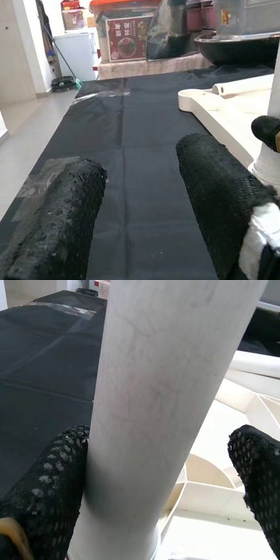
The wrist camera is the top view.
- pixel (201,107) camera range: 48cm
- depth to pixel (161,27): 112cm
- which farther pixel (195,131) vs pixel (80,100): Pixel (80,100)
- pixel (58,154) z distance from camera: 43cm
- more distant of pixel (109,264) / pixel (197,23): Pixel (197,23)
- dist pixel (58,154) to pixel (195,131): 23cm
